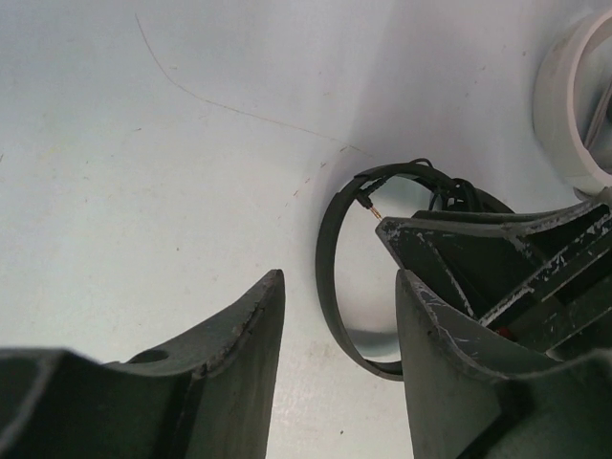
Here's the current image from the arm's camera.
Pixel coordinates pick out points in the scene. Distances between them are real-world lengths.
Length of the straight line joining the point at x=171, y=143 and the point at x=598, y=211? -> about 20.9 centimeters
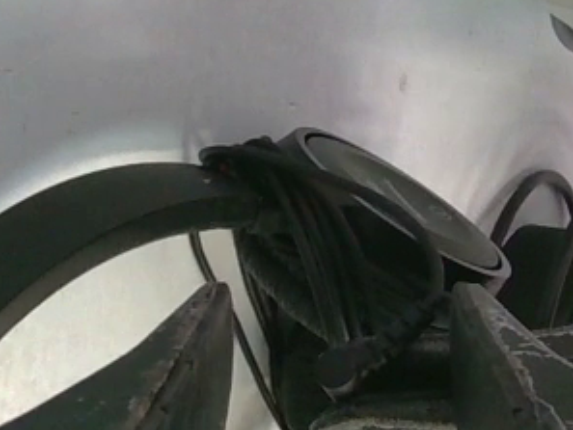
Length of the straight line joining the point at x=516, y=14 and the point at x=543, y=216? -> about 13.2 centimeters
